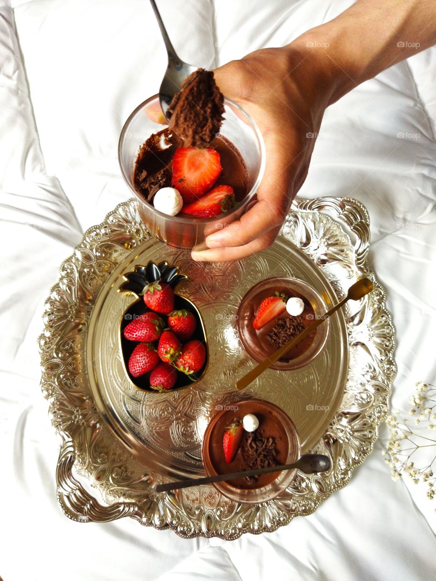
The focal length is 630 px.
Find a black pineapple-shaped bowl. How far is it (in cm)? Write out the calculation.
Position in the image: (141, 308)
Edges: (148, 263), (170, 390)
Size in the image = √((170 - 148)² + (390 - 263)²) = 129 px
True size ≈ 9.9 cm
Depth = focal length · true size / size in the image = 630 · 9.9 / 129 = 48.3 cm
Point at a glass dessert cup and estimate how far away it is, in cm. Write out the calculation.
Position in the image: (183, 224)
Edges: (136, 199), (262, 143)
Size in the image = √((262 - 136)² + (199 - 143)²) = 138 px
True size ≈ 8.9 cm
Depth = focal length · true size / size in the image = 630 · 8.9 / 138 = 40.6 cm
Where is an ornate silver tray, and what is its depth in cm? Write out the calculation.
Position in the image: (178, 421)
Edges: (59, 433), (385, 305)
Size in the image = √((385 - 59)² + (433 - 305)²) = 350 px
True size ≈ 27.5 cm
Depth = focal length · true size / size in the image = 630 · 27.5 / 350 = 49.5 cm
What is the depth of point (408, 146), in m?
0.585
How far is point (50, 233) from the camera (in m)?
0.551
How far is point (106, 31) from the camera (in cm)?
58.9
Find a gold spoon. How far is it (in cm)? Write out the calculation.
Position in the image: (280, 352)
Edges: (237, 387), (369, 280)
Size in the image = √((369 - 237)² + (387 - 280)²) = 170 px
True size ≈ 12.8 cm
Depth = focal length · true size / size in the image = 630 · 12.8 / 170 = 47.4 cm
